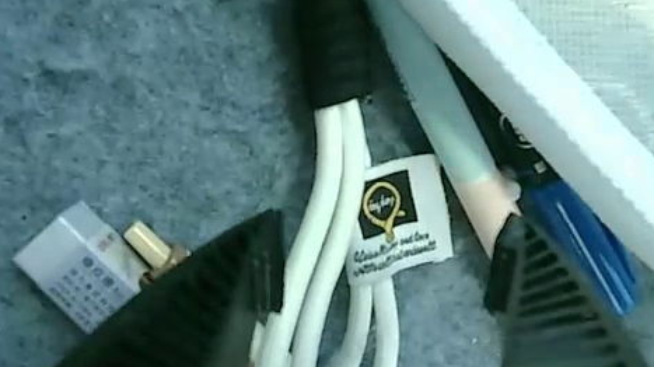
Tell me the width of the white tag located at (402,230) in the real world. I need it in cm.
2.3 cm
